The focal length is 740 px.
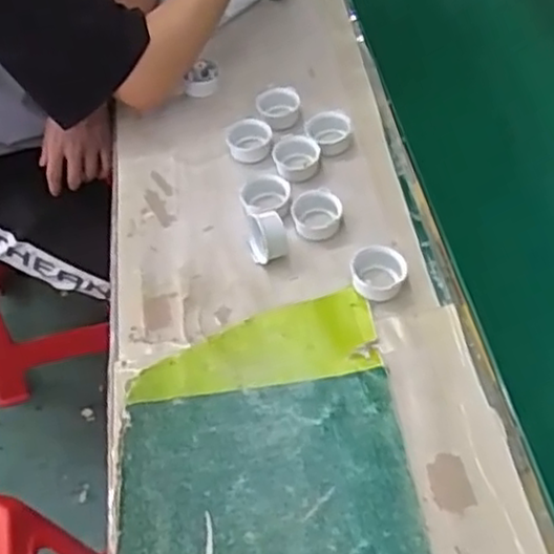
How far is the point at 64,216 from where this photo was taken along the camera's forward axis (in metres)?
1.027

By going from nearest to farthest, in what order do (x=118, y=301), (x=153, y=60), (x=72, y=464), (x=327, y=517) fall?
(x=327, y=517) → (x=118, y=301) → (x=153, y=60) → (x=72, y=464)

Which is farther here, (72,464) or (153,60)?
(72,464)

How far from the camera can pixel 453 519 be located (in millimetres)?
601

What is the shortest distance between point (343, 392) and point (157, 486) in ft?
0.586

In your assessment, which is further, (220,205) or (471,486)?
(220,205)

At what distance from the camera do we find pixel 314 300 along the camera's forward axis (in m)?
0.744

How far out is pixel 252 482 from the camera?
63.3 centimetres

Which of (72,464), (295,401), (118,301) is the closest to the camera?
(295,401)

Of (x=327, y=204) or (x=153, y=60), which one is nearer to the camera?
(x=327, y=204)

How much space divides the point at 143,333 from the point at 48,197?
0.390 meters

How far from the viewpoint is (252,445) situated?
652 millimetres

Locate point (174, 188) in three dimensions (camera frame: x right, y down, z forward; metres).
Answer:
(-0.118, -0.103, 0.846)

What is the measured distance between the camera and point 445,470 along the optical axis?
62.5 centimetres

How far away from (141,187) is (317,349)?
0.297m

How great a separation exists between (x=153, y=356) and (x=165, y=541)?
175 mm

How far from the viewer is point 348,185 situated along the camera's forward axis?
32.75 inches

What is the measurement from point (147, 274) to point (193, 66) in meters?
0.300

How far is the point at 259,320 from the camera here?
2.398 feet

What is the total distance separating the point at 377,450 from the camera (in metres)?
0.640

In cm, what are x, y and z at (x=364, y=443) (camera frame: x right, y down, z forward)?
(7.4, 14.1, 64.5)

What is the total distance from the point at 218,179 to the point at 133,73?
170 millimetres

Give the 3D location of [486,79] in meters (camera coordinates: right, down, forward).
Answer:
(0.413, -0.391, 1.437)
